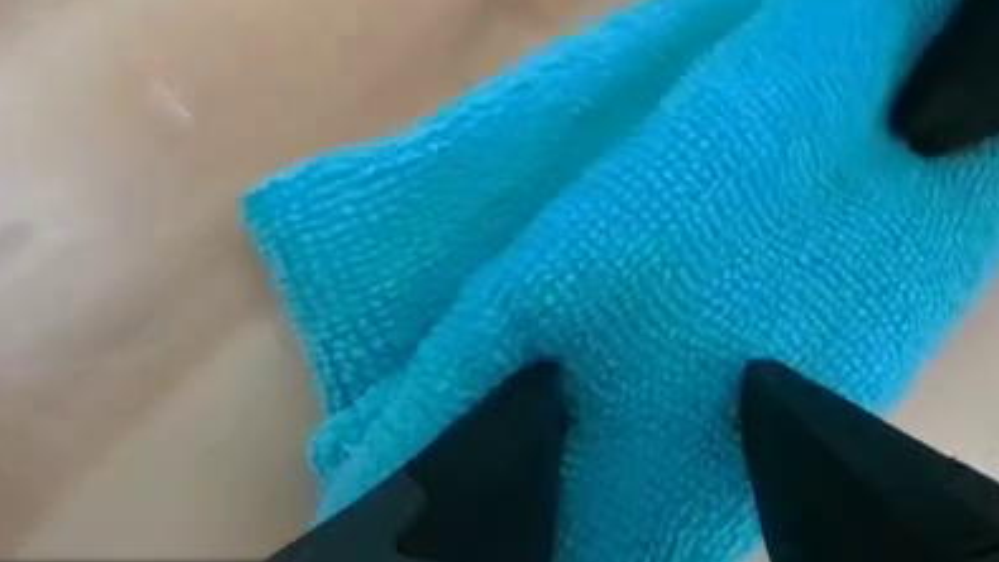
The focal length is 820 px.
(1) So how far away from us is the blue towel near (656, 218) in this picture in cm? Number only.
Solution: 11.5
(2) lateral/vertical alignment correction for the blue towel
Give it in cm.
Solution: right: 0.2, up: 2.1
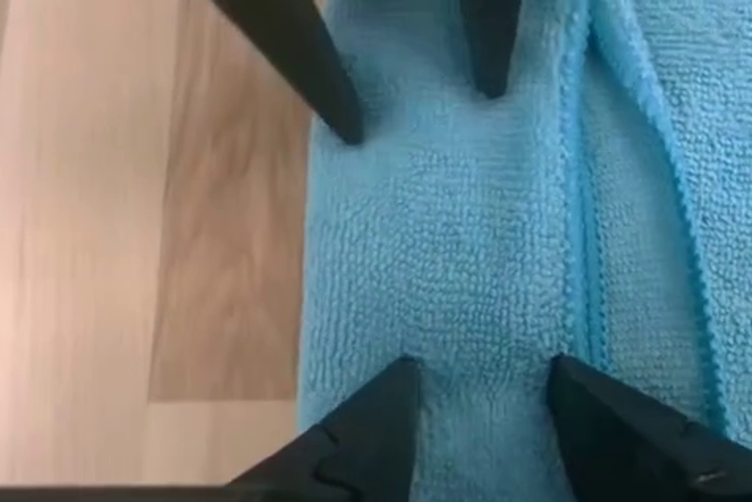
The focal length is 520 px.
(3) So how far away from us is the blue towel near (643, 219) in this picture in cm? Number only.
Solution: 11.4
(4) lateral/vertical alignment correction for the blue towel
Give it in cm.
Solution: right: 3.5, up: 3.0
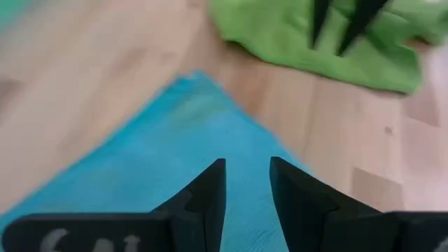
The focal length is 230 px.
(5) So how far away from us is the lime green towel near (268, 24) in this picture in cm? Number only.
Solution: 23.2
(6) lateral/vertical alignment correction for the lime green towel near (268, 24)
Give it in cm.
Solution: right: 3.3, up: 7.6
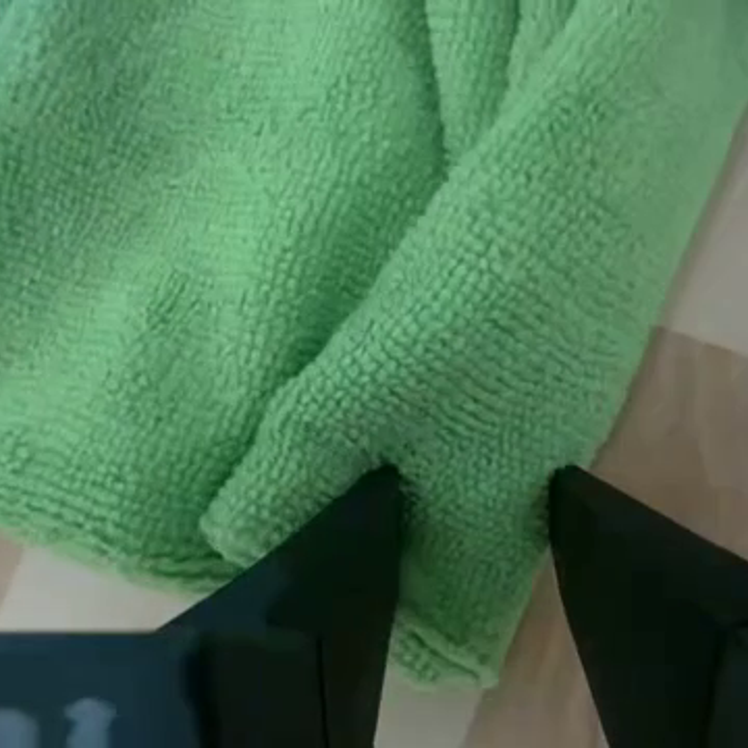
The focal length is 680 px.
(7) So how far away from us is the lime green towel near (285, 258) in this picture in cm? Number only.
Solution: 11.2
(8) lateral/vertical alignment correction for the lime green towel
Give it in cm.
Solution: left: 3.0, up: 3.6
